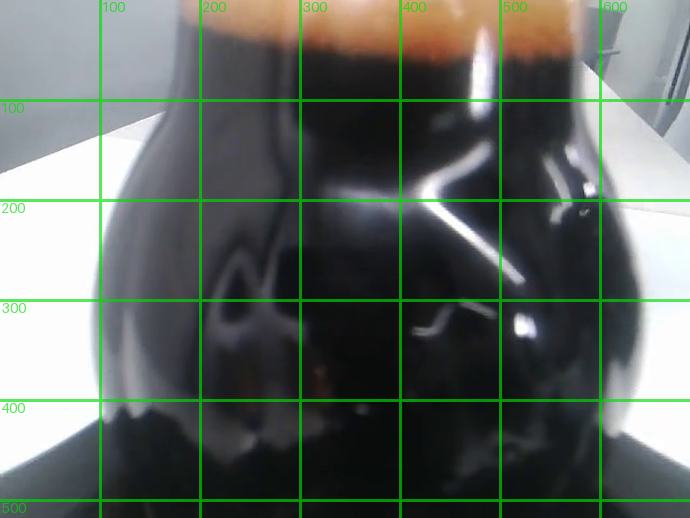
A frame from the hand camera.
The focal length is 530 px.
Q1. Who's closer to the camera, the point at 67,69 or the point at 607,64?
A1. The point at 67,69

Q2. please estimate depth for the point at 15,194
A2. 45.8 centimetres

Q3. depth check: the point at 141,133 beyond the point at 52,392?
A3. Yes

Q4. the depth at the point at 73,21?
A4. 94.7 centimetres

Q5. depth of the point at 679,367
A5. 28.9 centimetres

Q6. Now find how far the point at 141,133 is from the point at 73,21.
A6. 48.2 centimetres

